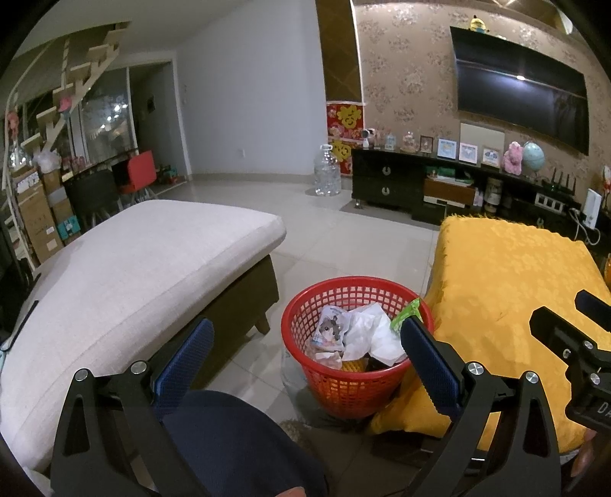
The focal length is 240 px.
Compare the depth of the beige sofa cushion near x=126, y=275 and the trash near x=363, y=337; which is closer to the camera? I'd say the trash.
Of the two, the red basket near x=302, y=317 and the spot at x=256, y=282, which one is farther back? My answer is the spot at x=256, y=282.
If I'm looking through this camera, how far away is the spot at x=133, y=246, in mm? 487 mm or so.
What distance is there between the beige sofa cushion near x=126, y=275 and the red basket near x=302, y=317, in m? Close to 0.372 m.
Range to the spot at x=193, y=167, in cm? About 321.9 cm from the camera.
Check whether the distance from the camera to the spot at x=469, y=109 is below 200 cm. Yes
